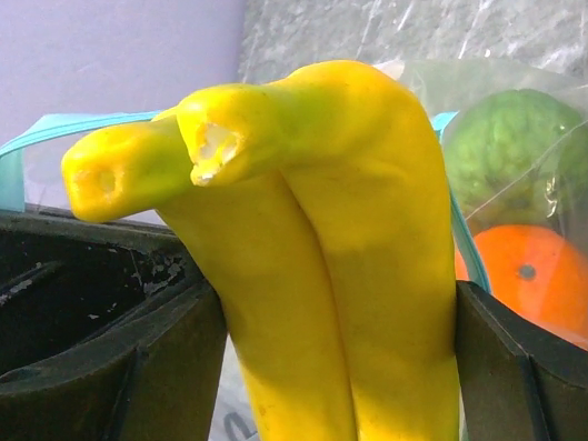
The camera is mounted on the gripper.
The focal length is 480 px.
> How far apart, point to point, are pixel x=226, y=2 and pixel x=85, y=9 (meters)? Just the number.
0.178
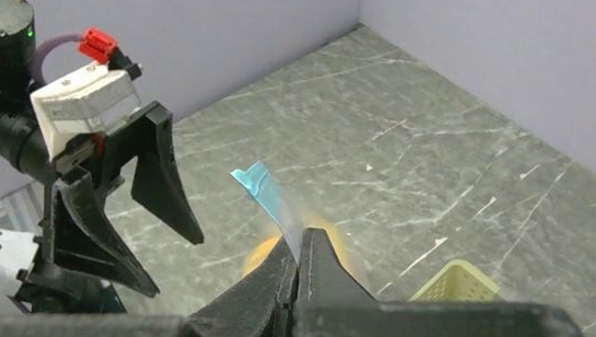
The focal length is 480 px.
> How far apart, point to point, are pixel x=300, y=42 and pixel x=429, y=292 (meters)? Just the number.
0.643
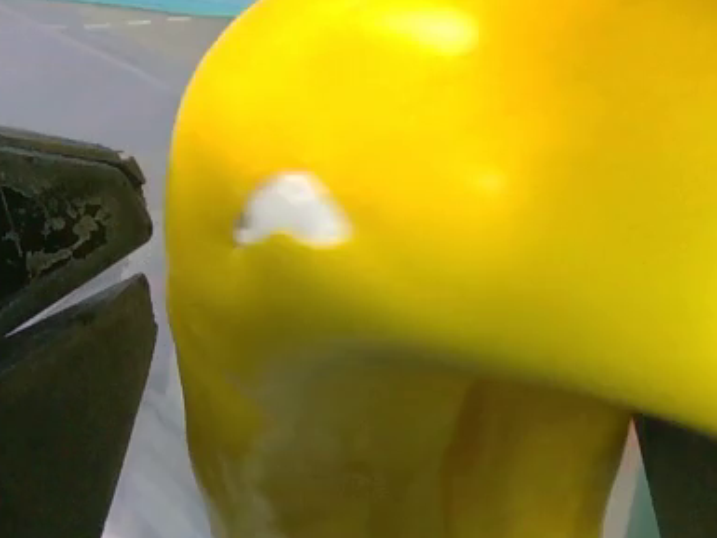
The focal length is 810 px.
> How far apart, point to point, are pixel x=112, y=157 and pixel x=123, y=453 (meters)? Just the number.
0.052
